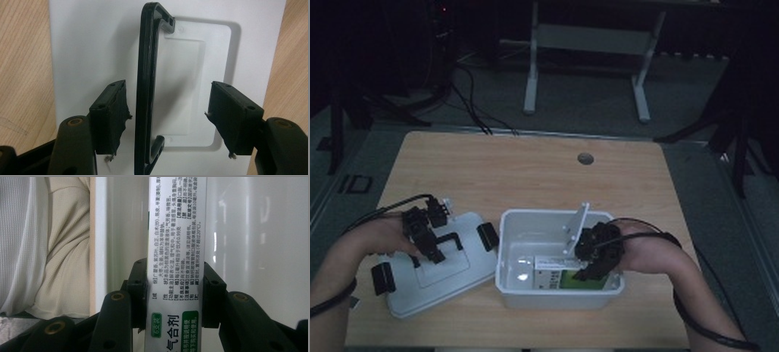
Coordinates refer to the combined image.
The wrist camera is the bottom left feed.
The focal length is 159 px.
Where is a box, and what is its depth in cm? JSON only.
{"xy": [177, 232], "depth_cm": 7.7}
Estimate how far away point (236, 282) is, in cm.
22.7
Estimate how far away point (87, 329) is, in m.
0.066
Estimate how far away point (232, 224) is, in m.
0.226
